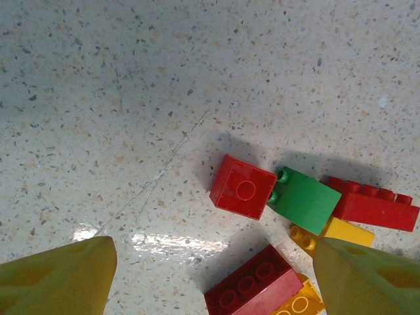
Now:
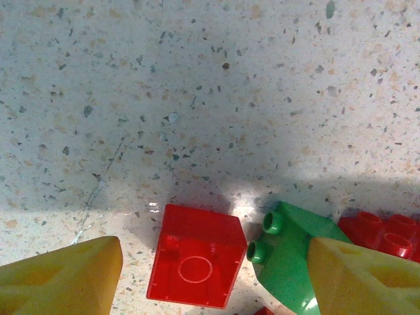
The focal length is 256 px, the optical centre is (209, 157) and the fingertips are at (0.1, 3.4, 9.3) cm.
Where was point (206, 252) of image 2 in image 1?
[253, 179]
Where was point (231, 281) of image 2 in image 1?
[265, 199]
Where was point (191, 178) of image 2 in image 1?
[239, 143]
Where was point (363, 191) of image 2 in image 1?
[332, 165]
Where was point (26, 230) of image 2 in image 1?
[128, 165]
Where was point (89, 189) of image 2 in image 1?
[177, 141]
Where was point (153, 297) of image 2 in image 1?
[220, 206]
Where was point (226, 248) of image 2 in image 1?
[265, 176]
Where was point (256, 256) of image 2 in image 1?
[272, 197]
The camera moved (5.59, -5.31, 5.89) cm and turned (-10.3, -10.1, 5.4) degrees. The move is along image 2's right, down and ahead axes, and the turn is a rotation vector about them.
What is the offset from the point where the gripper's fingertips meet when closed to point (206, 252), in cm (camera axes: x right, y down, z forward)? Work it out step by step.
In image 1: (253, 179)
Lens distortion: small
With the camera's turn undone = (253, 179) rotated by (10.3, 10.1, -5.4) degrees = (301, 126)
Parallax in y = 126 - 252 = -126 px
Pixels from centre = 126 - 157 = -31 px
Depth = (focal length * move down - pixels from centre * move ahead) / parallax = (256 * (-5.31) - (-31) * 5.89) / (-126) = (-1359.36 - (-182.59)) / (-126) = -1176.77 / (-126) = 9.3 cm
Right of the camera = (x - centre x) * depth / focal length = (206 - 209) * 9.3 / 256 = -0.1 cm
Down from the camera = (y - centre y) * depth / focal length = (252 - 157) * 9.3 / 256 = 3.5 cm
From the fingertips = (right, down, depth) - fingertips = (-0.1, 3.5, 9.3) - (0.1, 3.4, 9.3) = (-0.2, 0.1, 0.0) cm
If I closed now, would that point be between the fingertips? yes
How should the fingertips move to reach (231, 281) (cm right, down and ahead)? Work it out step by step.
In image 1: (265, 199)
Lens distortion: small
With the camera's turn undone = (265, 199) rotated by (10.3, 10.1, -5.4) degrees = (316, 146)
Parallax in y = 146 - 281 = -135 px
Pixels from centre = 146 - 157 = -11 px
Depth = (focal length * move down - pixels from centre * move ahead) / parallax = (256 * (-5.31) - (-11) * 5.89) / (-135) = (-1359.36 - (-64.79)) / (-135) = -1294.57 / (-135) = 9.6 cm
Right of the camera = (x - centre x) * depth / focal length = (231 - 209) * 9.6 / 256 = 0.8 cm
Down from the camera = (y - centre y) * depth / focal length = (281 - 157) * 9.6 / 256 = 4.6 cm
From the fingertips = (right, down, depth) - fingertips = (0.8, 4.6, 9.6) - (0.1, 3.4, 9.3) = (0.7, 1.2, 0.3) cm
If I closed now, would that point be between the fingertips? maybe
